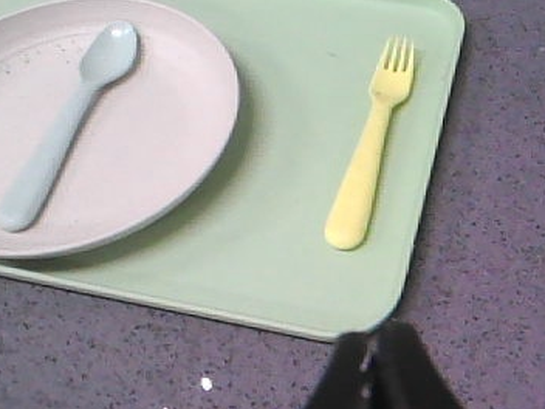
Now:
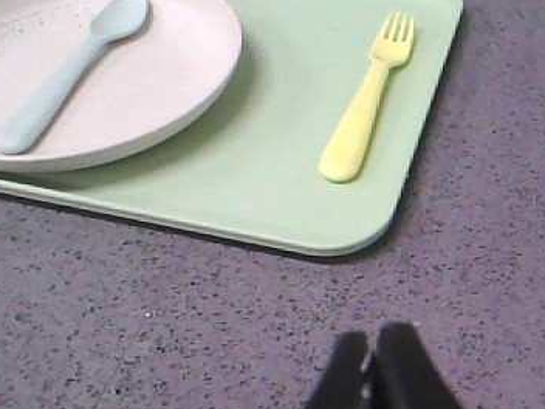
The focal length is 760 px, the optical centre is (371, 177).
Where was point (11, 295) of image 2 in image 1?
[30, 391]
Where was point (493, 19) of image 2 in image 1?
[496, 35]
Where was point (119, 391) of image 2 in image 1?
out of view
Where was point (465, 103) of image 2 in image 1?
[468, 142]
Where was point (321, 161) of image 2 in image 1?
[327, 227]
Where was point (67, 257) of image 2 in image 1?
[81, 346]
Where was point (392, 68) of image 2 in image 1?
[394, 107]
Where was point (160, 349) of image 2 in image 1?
out of view
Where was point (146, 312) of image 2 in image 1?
[163, 406]
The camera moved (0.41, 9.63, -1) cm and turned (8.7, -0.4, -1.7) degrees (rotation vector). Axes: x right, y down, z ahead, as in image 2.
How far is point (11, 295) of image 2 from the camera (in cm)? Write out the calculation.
Match in image 1: (30, 391)
Lens distortion: small
Corrected for the turn = (30, 391) rotated by (-8.7, 0.4, 1.7) degrees = (9, 510)
Parallax in y = 510 - 295 = 215 px
Pixels from centre = 510 - 177 = 333 px
Depth = (focal length × move down - pixels from centre × move ahead) / parallax = (760 × 9.63 - 333 × (-1)) / 215 = (7318.8 - (-333)) / 215 = 7651.8 / 215 = 35.6 cm
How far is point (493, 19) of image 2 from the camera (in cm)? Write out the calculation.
Match in image 1: (496, 35)
Lens distortion: small
Corrected for the turn = (496, 35) rotated by (-8.7, 0.4, 1.7) degrees = (502, 156)
Parallax in y = 156 - 19 = 137 px
Pixels from centre = 156 - 177 = -21 px
Depth = (focal length × move down - pixels from centre × move ahead) / parallax = (760 × 9.63 - (-21) × (-1)) / 137 = (7318.8 - 21) / 137 = 7297.8 / 137 = 53.3 cm
